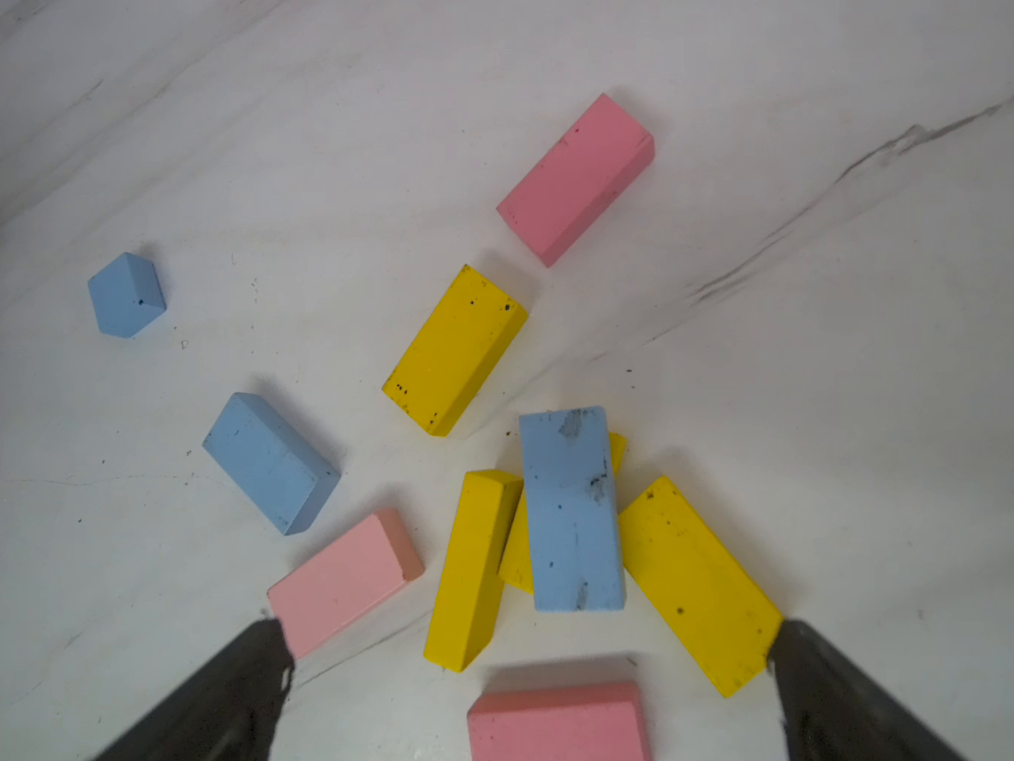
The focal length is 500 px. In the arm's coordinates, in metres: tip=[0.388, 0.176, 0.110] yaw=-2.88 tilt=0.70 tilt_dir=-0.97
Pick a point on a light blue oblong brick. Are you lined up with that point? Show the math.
Light blue oblong brick: at (570, 506)
Where the gripper would land, going straight down: (584, 583)
Error right in the image: about -0.004 m
Error up in the image: about 0.023 m
Image right, in the arm's axes = (cos(yaw), sin(yaw)) = (cos(-2.88), sin(-2.88)) = (-0.966, -0.259)
Image up, in the arm's axes = (-sin(yaw), cos(yaw)) = (0.259, -0.966)
Move = error right * image right + error up * image up = -0.004 * (-0.966, -0.259) + 0.023 * (0.259, -0.966) = (0.010, -0.021) m
Target = tip + move = (0.388, 0.176) + (0.010, -0.021) = (0.398, 0.155) m
Length of the move = sqrt(0.010^2 + (-0.021)^2) = 0.023 m
Lined up (within 0.02 m)? 0.023 >= 0.02, so no
